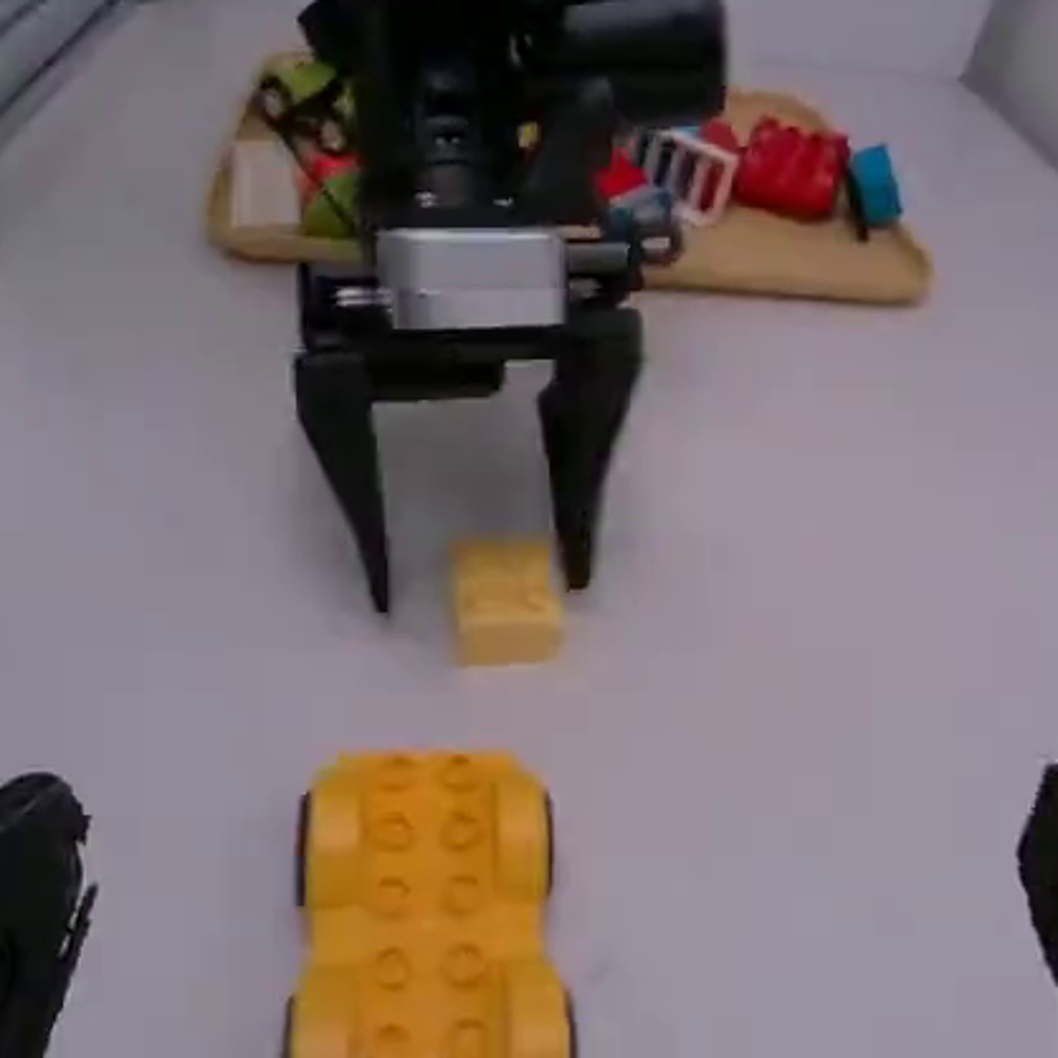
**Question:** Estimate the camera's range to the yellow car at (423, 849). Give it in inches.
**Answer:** It's roughly 9.3in from the lens.

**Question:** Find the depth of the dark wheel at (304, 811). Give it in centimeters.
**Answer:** Roughly 24.0cm.

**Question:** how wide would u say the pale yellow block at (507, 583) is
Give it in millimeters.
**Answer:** Close to 32mm.

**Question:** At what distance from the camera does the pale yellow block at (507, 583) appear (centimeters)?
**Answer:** Roughly 30.8cm from the viewpoint.

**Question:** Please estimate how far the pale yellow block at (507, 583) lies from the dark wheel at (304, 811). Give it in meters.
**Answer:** Best guess: 0.095m.

